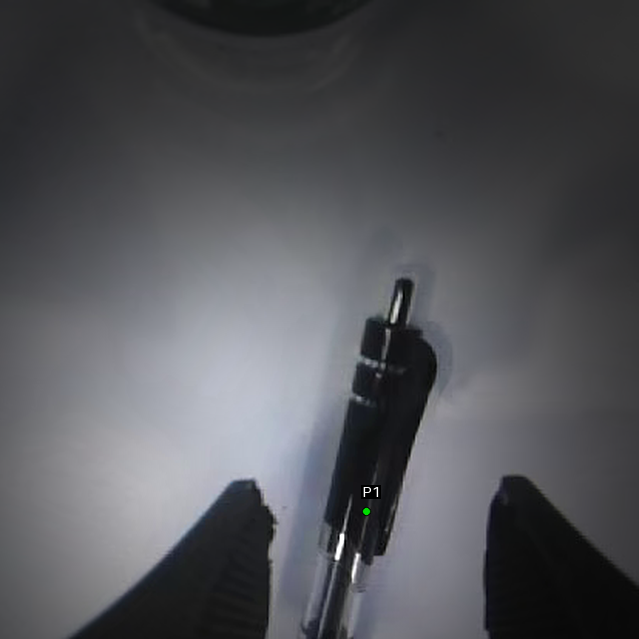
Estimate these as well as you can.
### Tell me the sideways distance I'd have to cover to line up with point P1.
left by 1 mm

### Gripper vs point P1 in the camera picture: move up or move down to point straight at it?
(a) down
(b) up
(a)

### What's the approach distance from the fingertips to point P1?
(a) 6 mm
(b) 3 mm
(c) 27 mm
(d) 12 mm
(c)

